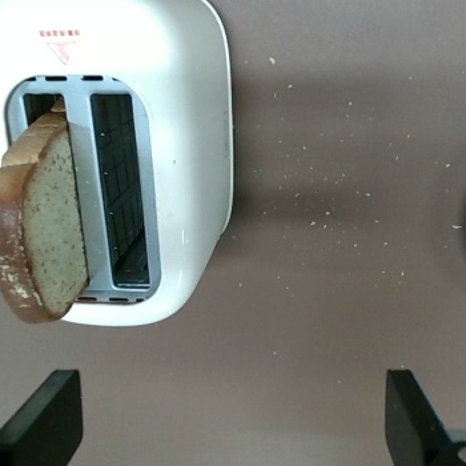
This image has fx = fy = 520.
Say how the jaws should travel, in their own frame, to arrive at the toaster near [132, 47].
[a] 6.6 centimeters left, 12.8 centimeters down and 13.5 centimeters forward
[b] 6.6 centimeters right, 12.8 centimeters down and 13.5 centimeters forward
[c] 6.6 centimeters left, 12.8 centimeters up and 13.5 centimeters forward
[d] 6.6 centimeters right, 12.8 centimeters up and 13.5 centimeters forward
c
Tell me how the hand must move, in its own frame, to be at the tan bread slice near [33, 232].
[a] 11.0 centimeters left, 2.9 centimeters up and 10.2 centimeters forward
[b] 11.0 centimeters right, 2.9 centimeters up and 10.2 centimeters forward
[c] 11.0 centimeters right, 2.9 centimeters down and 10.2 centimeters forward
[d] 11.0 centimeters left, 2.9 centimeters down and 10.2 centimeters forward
a
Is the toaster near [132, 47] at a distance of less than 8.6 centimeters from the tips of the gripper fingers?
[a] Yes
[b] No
b
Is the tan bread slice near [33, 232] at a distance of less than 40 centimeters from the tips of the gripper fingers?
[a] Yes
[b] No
a
